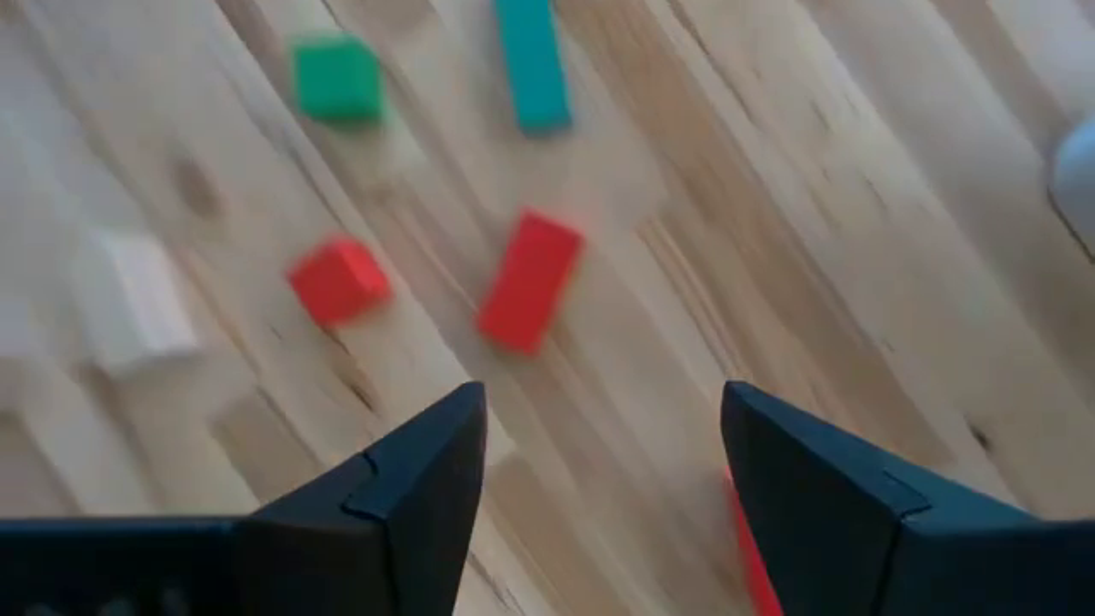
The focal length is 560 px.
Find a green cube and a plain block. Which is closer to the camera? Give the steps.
Green cube: at (336, 69), depth ≈ 24.2 cm
Plain block: at (139, 327), depth ≈ 28.8 cm
Comparison: 24.2 < 28.8
Closer: green cube
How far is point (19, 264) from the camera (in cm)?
29.3
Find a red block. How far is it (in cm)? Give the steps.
Location: (544, 245)
Opposite edges: (503, 345), (555, 222)
Apparent size = √((555 - 503)² + (345 - 222)²) = 134 px
Real size ≈ 6.2 cm
Distance from the camera = focal length × real size / apparent size = 560 × 6.2 / 134 = 25.9 cm
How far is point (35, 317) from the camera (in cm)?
29.4
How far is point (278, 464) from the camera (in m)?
0.286
